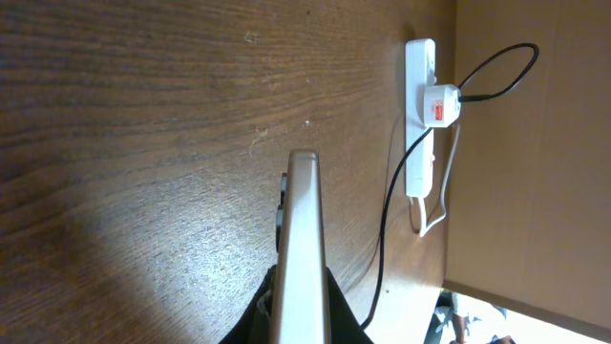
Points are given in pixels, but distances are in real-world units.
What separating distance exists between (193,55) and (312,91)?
97 millimetres

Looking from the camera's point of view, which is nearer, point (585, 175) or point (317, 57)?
point (317, 57)

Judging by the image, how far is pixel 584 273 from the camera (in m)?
0.680

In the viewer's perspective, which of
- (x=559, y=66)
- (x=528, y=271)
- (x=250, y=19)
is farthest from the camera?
(x=528, y=271)

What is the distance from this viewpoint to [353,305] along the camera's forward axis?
311 millimetres

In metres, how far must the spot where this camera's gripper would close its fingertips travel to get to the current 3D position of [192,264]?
0.071

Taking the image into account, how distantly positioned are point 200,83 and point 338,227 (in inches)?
6.75

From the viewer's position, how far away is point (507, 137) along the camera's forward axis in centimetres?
69.8

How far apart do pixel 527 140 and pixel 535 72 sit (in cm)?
14.5

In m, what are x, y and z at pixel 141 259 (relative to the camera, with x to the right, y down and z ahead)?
(-0.066, 0.035, 0.123)

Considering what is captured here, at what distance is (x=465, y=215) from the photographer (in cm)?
80.5

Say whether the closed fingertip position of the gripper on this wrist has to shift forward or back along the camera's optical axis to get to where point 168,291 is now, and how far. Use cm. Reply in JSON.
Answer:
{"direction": "forward", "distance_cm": 3.8}

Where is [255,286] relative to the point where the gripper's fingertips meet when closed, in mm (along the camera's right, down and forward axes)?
(-29, 33, 86)

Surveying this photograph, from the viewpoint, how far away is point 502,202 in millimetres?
742

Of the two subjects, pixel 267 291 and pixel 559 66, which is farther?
pixel 559 66

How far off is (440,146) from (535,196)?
28.0 centimetres

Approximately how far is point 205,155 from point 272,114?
0.174ft

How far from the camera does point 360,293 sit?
12.73 inches

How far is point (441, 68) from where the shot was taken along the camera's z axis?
580 millimetres

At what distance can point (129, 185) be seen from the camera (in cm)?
11.7

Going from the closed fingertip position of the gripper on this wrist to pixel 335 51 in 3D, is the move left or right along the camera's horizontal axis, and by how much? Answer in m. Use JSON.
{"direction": "right", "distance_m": 0.024}

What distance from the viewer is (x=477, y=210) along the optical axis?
0.782 metres

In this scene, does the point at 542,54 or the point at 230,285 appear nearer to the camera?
the point at 230,285

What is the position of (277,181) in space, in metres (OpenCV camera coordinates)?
(-0.018, 0.005, 0.191)

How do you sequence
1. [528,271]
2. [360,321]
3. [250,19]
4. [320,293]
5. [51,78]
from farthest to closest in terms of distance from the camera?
1. [528,271]
2. [360,321]
3. [250,19]
4. [51,78]
5. [320,293]

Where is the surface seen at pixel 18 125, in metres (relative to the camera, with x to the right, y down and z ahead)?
(-0.083, -0.014, 0.089)

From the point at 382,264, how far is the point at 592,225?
58.6 cm
